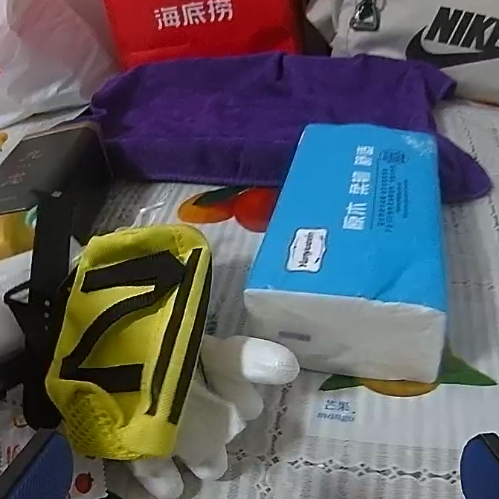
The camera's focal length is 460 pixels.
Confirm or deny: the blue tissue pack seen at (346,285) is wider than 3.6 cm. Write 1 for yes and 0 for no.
1

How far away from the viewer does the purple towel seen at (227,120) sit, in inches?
About 16.4 in

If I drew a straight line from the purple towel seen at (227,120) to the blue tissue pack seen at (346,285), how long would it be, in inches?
About 11.6 in

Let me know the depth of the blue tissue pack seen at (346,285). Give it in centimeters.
About 18.7 cm

